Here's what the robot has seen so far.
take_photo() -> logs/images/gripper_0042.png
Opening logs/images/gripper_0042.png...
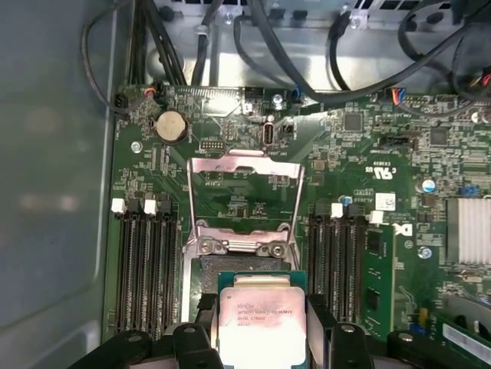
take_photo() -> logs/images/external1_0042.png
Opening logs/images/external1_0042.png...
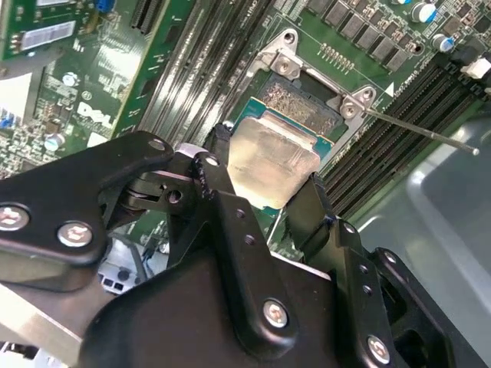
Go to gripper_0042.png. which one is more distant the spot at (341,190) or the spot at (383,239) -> It's the spot at (341,190).
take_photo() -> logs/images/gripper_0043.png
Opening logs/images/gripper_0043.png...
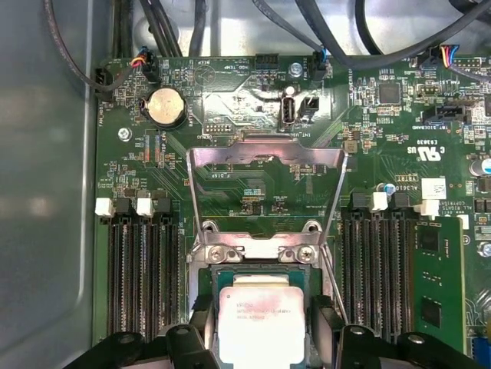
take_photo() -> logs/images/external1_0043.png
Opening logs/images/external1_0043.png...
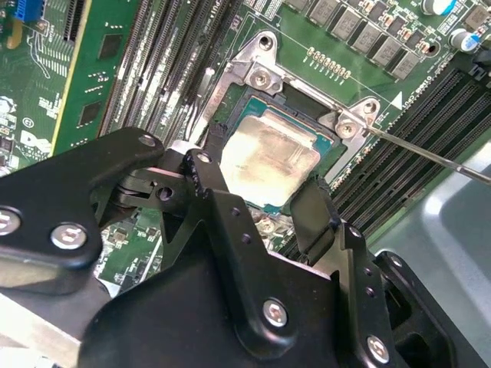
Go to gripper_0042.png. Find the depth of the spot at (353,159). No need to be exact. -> Depth: 20 centimetres.
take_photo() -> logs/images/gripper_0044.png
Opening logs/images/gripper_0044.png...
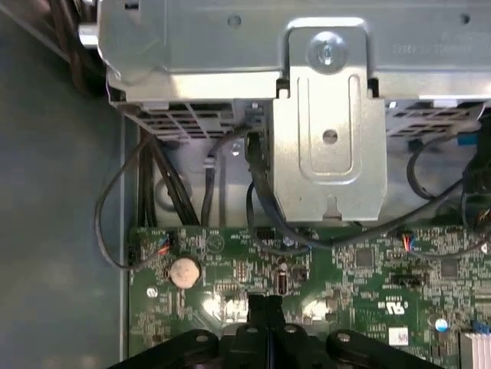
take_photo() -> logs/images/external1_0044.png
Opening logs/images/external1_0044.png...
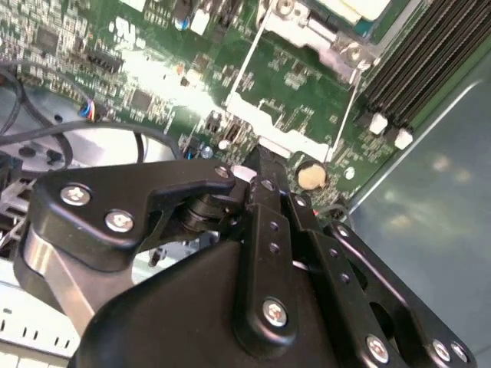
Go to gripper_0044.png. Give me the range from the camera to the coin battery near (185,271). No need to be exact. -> Close to 20 centimetres.
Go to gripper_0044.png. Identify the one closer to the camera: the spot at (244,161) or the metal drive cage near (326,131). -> That would be the metal drive cage near (326,131).
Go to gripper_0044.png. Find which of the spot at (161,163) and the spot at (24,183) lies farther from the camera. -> The farther one is the spot at (161,163).
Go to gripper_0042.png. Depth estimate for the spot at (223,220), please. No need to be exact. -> Maybe 20 centimetres.
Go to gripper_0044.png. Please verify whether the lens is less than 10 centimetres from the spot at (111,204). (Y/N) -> N
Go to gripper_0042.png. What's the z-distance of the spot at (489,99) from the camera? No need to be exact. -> Maybe 20 centimetres.
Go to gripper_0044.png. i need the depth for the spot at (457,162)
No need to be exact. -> I'd say 22 centimetres.
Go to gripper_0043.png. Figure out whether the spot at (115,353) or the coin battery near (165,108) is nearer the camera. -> The spot at (115,353) is the nearer one.
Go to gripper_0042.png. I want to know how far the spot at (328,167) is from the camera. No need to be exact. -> I'd say 20 centimetres.
